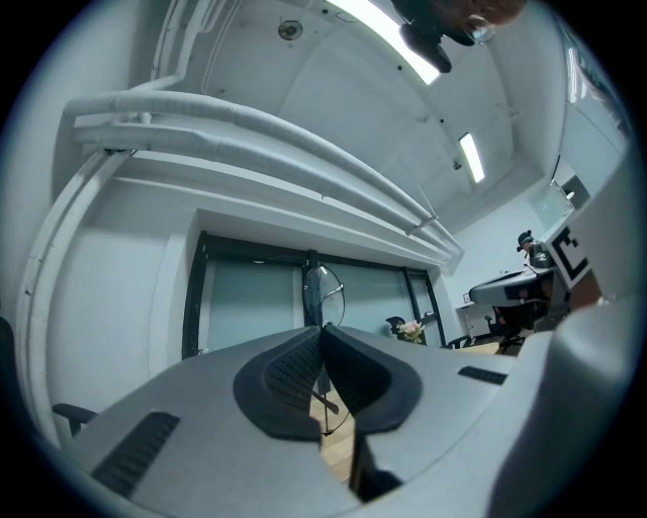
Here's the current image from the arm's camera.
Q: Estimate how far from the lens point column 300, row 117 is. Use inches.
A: 55 inches
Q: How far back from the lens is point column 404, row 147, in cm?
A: 182 centimetres
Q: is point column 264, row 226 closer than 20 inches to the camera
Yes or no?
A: no
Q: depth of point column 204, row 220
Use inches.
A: 32 inches
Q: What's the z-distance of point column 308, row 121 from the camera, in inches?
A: 57 inches
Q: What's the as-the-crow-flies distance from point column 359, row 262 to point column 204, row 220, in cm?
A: 152 centimetres
